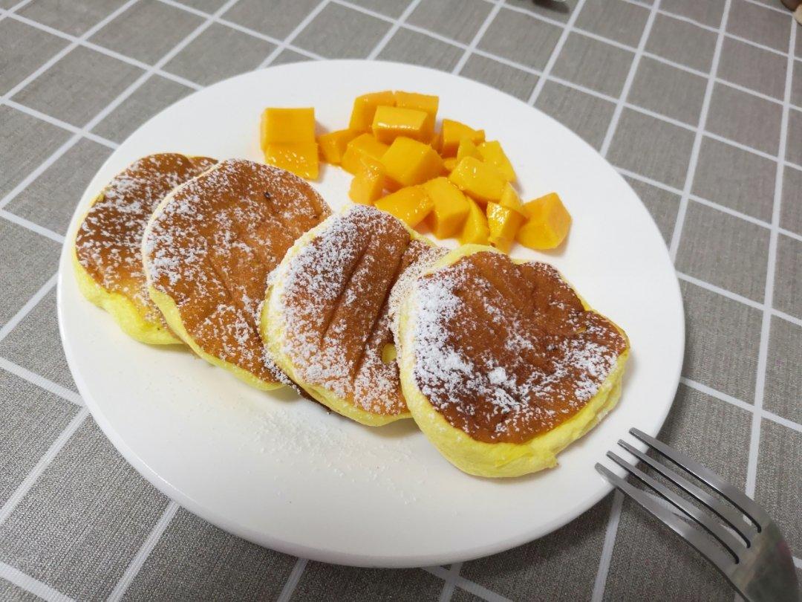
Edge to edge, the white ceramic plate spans 24.2 centimeters.
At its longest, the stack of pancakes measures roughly 23.2 centimeters.
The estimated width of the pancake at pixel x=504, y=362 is 9.2 centimeters.
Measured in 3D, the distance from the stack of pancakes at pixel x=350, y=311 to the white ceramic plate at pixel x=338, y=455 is 5.9 centimeters.
